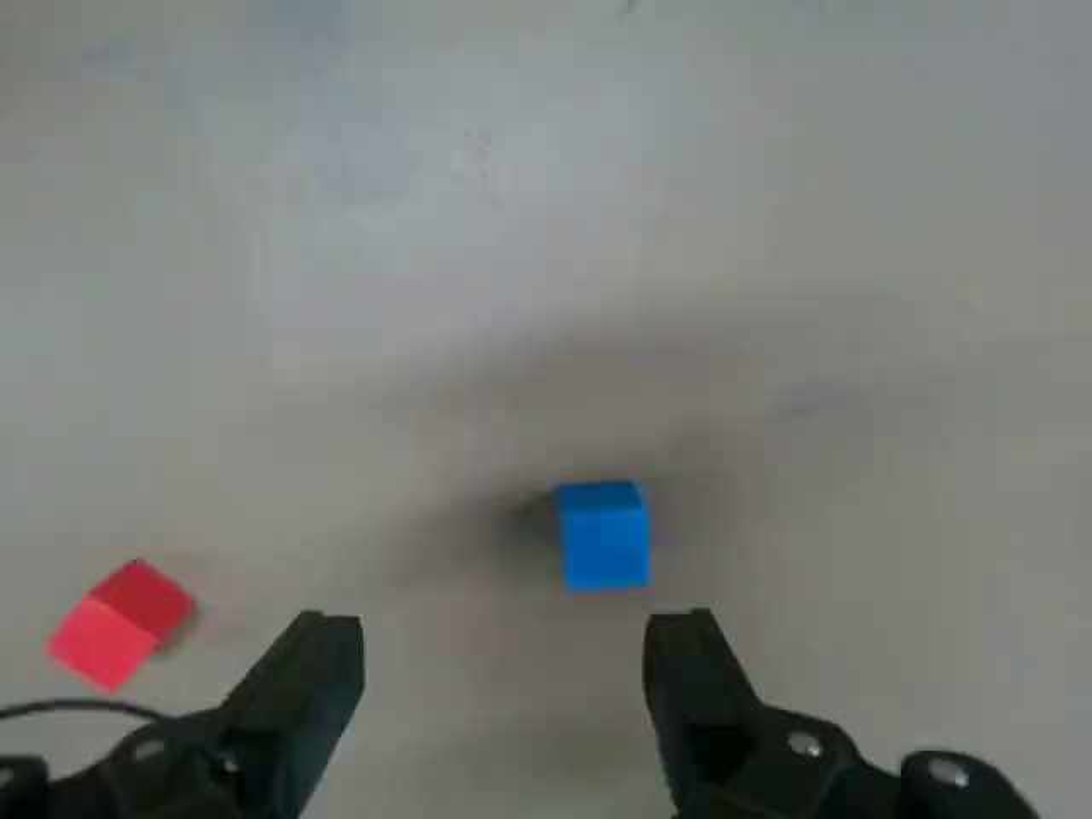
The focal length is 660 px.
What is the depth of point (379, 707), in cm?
33.0
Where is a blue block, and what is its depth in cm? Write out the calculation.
Position in the image: (604, 516)
Edge pixels: (600, 483), (607, 588)
Size in pixels = √((607 - 600)² + (588 - 483)²) = 105 px
Actual size ≈ 4.7 cm
Distance from the camera = focal length · actual size / size in pixels = 660 · 4.7 / 105 = 29.5 cm
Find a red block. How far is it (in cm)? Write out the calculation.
Position in the image: (130, 613)
Edge pixels: (88, 594), (148, 654)
Size in pixels = √((148 - 88)² + (654 - 594)²) = 85 px
Actual size ≈ 3.5 cm
Distance from the camera = focal length · actual size / size in pixels = 660 · 3.5 / 85 = 27.2 cm
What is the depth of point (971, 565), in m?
0.325
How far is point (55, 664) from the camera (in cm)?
31.8
